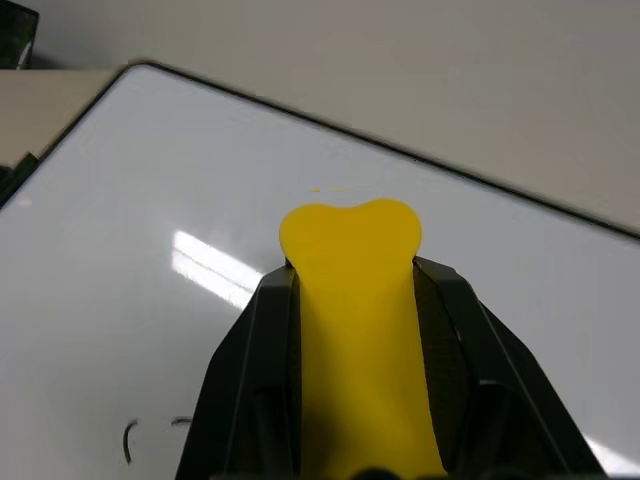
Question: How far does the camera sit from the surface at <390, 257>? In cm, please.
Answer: About 9.9 centimeters

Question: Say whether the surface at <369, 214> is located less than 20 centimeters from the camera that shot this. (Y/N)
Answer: Y

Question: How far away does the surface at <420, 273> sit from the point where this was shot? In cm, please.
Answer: About 9.2 centimeters

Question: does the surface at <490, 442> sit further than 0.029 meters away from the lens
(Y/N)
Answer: Y

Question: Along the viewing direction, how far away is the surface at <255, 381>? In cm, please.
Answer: About 6.2 centimeters

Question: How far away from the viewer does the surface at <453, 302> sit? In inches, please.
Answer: About 2.9 inches

